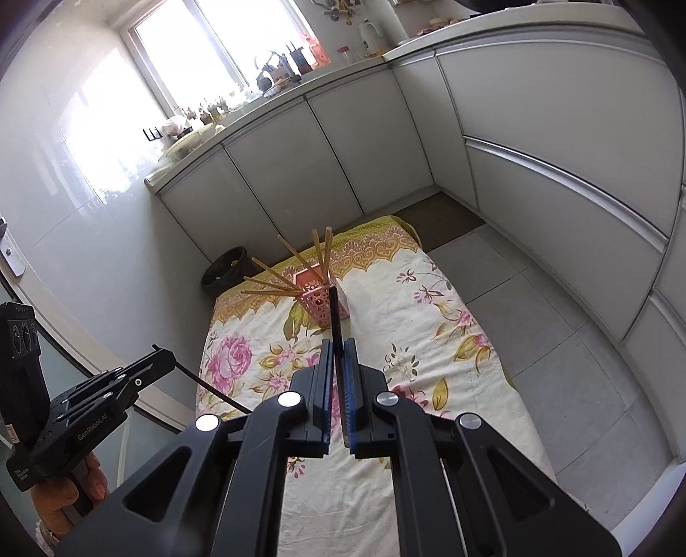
How distant is the spot at (144,431) from the spot at (493,251)? Give it in millimetres. No need to be exact. Spell it out.
One thousand two hundred twenty-four millimetres
Guess how far the spot at (466,420) is from the lens. Give it in millimetres. No need to be exact. Spell it out.
Sixty-three millimetres
Work out how far the spot at (348,324) is from the camera's viewpoint. Give it in millimetres. No need to be exact. Spell it out.
Five hundred twenty-two millimetres
